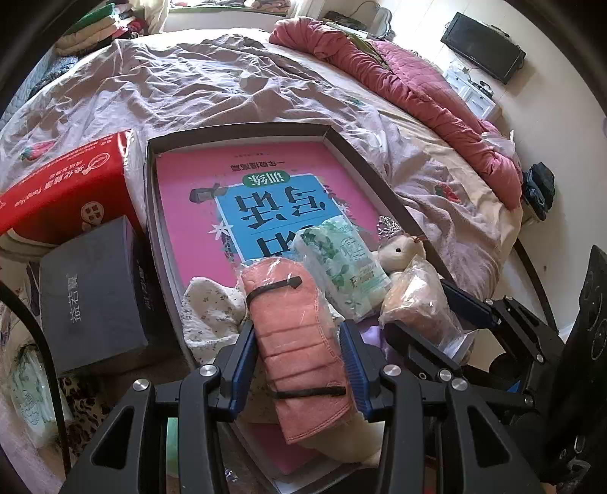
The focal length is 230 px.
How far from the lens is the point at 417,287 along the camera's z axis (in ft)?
0.442

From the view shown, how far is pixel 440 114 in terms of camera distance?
519mm

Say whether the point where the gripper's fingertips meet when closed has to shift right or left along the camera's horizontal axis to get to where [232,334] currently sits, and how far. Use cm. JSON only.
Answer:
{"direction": "left", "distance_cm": 3.7}

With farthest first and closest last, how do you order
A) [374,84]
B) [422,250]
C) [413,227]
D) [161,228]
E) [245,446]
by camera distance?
[374,84]
[413,227]
[422,250]
[161,228]
[245,446]

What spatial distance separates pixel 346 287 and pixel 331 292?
0.035 feet

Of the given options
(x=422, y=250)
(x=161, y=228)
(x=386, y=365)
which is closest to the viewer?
(x=386, y=365)

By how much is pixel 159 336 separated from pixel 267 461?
0.096m

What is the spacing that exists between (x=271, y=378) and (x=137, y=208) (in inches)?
4.85

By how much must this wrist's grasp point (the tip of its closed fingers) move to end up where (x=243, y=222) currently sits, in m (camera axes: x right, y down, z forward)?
(-0.048, -0.071, 0.056)

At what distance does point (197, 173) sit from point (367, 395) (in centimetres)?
21.8

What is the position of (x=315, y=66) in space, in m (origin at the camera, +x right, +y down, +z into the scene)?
(0.051, -0.693, 0.589)

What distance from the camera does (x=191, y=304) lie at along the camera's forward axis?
4.81 inches

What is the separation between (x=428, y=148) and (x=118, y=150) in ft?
1.867

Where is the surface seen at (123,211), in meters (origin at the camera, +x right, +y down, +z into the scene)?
(-0.104, -0.031, 0.104)

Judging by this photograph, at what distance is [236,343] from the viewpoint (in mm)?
96

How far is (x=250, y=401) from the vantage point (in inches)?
4.40

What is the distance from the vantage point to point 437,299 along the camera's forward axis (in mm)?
132

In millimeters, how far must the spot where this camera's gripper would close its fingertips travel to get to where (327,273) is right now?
43

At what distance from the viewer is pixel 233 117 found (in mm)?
248

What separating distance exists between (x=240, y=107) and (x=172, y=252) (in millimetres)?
226

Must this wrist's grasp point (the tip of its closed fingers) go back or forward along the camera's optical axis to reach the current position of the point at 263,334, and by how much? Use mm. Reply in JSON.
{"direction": "back", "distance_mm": 25}

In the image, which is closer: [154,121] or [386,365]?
[386,365]

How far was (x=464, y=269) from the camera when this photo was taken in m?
0.266

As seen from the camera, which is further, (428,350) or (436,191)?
(436,191)

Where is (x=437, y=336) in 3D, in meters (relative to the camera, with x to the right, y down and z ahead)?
(0.089, 0.046, 0.129)

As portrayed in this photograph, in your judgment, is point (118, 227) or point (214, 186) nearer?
point (118, 227)

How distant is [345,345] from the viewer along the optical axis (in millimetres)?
103
